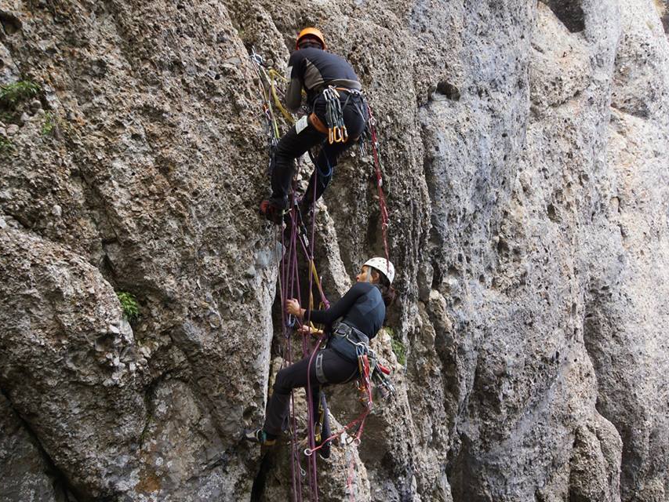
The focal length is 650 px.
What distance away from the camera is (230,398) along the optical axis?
5.52 m

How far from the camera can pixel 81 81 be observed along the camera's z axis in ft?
16.1

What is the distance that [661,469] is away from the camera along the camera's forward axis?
490 inches

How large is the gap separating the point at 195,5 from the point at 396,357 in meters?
4.40

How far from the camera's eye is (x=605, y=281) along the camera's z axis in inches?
478

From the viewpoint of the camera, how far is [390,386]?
241 inches

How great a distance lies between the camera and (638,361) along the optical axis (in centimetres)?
1211

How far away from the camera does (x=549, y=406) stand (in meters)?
10.2

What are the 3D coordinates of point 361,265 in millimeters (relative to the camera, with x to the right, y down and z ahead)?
(315, 167, 7513)

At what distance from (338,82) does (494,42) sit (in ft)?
16.4

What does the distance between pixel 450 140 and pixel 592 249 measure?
4.82 metres

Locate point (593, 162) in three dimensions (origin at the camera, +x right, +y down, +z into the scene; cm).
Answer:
(486, -166, 1229)

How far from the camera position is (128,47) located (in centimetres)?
518

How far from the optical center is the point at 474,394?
9.20 metres

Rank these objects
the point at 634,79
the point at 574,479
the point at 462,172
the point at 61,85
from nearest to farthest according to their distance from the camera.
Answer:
the point at 61,85
the point at 462,172
the point at 574,479
the point at 634,79

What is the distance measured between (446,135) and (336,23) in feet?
7.65

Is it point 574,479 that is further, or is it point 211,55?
point 574,479

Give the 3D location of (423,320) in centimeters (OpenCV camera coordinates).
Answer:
(114, 89, 840)

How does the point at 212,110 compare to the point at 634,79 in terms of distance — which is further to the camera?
the point at 634,79

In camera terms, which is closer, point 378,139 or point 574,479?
point 378,139

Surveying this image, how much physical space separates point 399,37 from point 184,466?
18.0 feet

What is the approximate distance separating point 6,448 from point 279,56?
426 centimetres

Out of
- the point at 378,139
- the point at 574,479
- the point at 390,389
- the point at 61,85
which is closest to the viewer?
the point at 61,85
